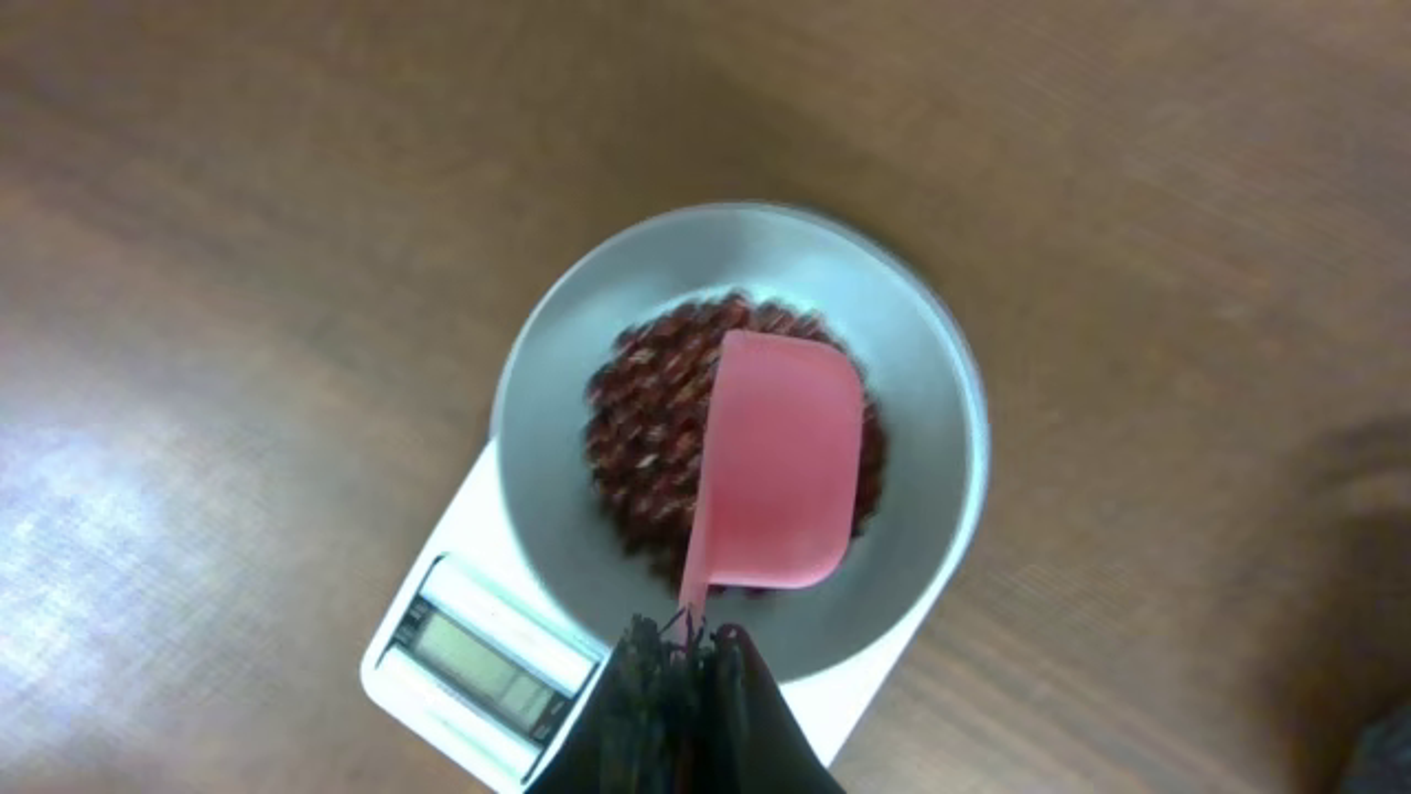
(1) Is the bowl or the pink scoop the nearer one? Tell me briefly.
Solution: Looks like the pink scoop.
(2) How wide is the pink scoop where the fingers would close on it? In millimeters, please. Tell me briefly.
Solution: That'd be about 25 millimetres.
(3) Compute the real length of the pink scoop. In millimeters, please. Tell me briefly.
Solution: About 41 millimetres, I think.
